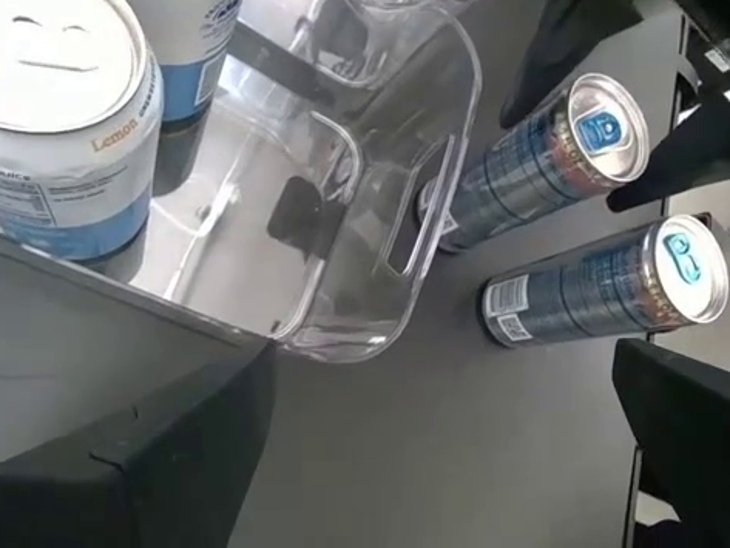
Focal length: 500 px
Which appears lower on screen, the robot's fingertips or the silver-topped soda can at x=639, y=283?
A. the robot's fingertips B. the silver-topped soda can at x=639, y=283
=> A.
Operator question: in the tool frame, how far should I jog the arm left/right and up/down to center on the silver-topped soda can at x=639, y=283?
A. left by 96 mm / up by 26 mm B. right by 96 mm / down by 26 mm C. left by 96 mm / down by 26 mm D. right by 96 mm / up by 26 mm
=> B.
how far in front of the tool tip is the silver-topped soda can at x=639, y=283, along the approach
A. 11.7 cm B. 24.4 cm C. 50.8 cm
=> A.
